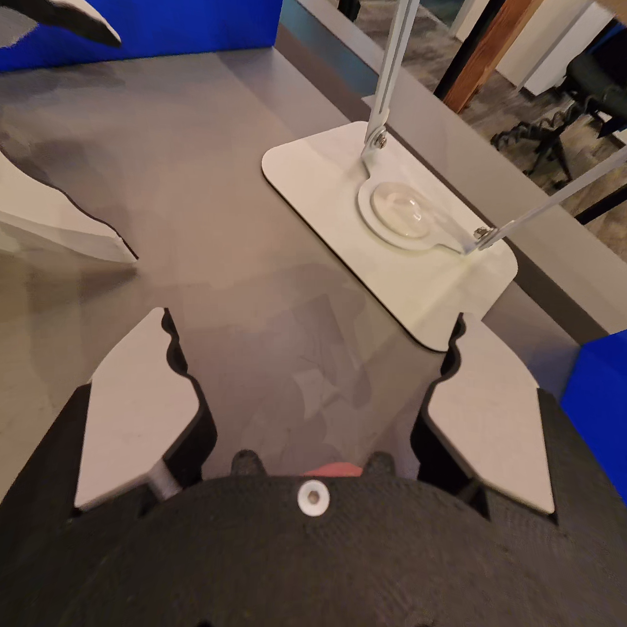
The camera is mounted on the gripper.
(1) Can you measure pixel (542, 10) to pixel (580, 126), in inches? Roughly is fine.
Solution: Close to 45 inches.
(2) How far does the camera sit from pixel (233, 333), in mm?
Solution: Somewhere near 161 millimetres.
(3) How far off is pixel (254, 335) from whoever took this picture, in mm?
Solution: Somewhere near 164 millimetres.
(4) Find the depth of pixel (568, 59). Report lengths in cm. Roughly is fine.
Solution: The depth is 241 centimetres.
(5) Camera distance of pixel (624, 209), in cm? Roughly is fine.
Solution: Looks like 226 centimetres.
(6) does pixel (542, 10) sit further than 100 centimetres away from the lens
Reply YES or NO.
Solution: YES
